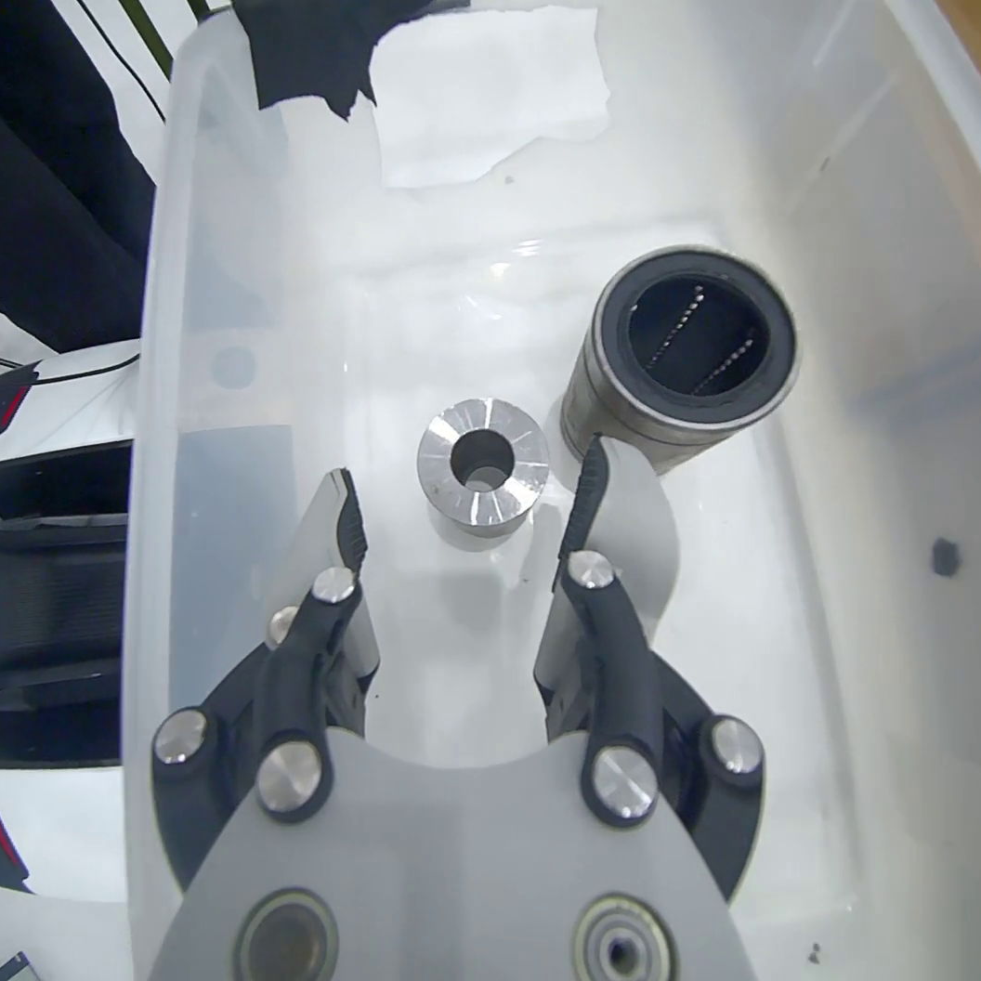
Q: Compute the depth of the small metal cylinder at pixel (482, 454) in camera coordinates. Reply in plain English.
A: The depth of the small metal cylinder at pixel (482, 454) is 14.4 cm.
Q: What would you say the width of the small metal cylinder at pixel (482, 454) is? Reply in plain English.
A: The true width of the small metal cylinder at pixel (482, 454) is 3.9 cm.
